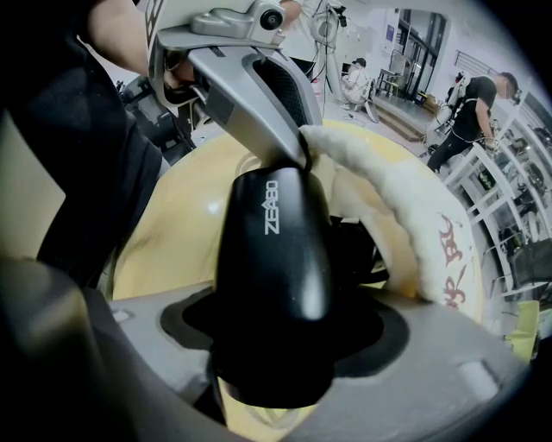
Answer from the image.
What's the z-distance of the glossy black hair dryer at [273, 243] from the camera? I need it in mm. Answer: 93mm
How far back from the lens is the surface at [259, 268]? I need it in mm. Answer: 89mm
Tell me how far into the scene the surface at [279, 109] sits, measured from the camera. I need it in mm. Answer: 70mm
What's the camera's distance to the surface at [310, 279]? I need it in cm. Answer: 8.3cm
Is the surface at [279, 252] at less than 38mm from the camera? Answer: No
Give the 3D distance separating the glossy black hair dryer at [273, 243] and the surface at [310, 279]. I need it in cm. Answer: 3.6cm
